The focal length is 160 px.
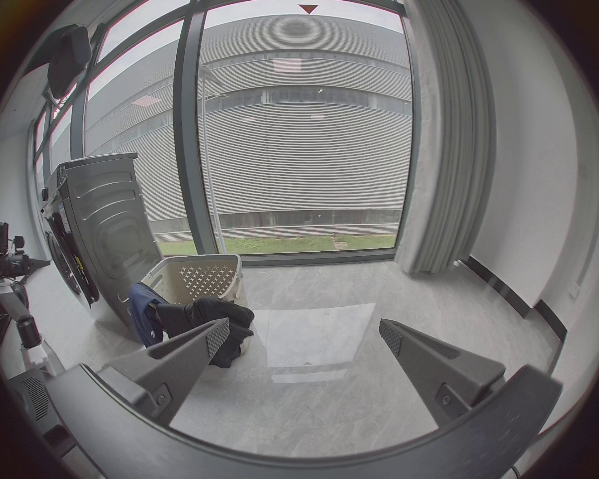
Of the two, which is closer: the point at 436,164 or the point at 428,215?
the point at 436,164

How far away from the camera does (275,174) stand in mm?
963

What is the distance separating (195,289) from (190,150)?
787mm

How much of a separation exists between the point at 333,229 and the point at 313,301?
0.538 meters

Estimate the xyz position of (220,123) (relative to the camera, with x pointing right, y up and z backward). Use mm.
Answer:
(-485, 708, -797)

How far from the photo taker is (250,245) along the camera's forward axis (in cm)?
117.0

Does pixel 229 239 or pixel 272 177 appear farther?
pixel 229 239

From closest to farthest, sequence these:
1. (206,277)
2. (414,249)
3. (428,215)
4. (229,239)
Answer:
(206,277) → (428,215) → (414,249) → (229,239)

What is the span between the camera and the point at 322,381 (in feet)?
1.518

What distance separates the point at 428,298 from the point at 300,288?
0.777m

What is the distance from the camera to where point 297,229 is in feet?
3.717

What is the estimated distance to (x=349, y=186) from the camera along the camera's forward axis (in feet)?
3.335

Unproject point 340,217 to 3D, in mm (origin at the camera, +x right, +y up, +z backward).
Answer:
(283, 155, -1110)

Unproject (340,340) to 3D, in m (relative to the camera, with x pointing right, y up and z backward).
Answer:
(0.173, -0.435, -0.620)

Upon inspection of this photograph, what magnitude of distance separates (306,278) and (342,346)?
0.484m

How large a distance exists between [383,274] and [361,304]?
13.73 inches

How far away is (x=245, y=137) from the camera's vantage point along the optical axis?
2.796 feet

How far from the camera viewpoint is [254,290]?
0.918m

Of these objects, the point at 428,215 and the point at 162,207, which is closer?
the point at 428,215

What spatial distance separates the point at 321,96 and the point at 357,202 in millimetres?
715

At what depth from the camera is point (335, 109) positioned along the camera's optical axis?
801 mm

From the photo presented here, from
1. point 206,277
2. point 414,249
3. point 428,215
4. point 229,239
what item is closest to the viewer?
point 206,277

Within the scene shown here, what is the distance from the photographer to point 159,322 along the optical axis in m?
0.409
